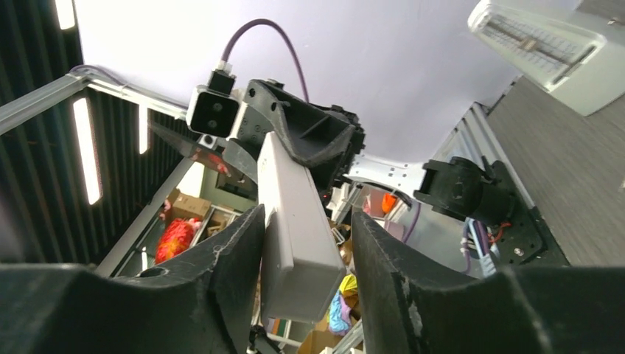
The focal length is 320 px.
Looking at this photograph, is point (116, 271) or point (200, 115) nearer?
point (200, 115)

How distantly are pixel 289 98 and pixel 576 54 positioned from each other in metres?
0.38

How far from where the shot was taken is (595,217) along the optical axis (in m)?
0.37

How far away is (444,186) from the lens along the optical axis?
1.537ft

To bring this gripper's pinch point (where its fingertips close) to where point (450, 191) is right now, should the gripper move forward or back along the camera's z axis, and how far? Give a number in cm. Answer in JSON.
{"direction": "forward", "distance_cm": 31.3}

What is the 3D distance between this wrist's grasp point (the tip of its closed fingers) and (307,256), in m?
0.04

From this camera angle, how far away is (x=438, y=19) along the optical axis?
2.061 feet

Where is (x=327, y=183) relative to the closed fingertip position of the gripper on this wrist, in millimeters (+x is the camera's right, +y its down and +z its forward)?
(15, -12, 126)

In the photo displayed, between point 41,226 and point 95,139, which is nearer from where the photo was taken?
point 41,226

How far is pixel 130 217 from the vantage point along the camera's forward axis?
406.8 centimetres

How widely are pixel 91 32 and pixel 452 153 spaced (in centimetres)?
89.5

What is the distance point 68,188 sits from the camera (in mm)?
2793

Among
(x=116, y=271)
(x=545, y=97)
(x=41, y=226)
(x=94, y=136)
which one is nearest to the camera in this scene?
(x=545, y=97)

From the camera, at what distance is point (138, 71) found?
0.79 m

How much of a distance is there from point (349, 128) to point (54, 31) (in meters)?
2.76

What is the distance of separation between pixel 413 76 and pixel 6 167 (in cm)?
269.6

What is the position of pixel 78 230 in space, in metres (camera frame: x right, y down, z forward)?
(-2.367, 0.525, 3.166)

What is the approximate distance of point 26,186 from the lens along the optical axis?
7.696ft

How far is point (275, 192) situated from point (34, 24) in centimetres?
270.2

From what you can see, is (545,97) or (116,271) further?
(116,271)

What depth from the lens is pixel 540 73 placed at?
16.47 inches

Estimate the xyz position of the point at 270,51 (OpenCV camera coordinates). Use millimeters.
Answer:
(-100, -286, 722)

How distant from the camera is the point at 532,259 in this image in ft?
1.43

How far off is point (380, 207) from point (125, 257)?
394.7cm

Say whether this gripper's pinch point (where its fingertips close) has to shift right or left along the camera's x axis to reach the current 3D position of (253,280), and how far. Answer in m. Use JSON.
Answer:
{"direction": "left", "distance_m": 0.020}

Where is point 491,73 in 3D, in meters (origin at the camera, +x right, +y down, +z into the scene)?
(0.381, -0.226, 0.681)

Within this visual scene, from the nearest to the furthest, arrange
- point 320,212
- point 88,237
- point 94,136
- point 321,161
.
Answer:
point 320,212 < point 321,161 < point 94,136 < point 88,237
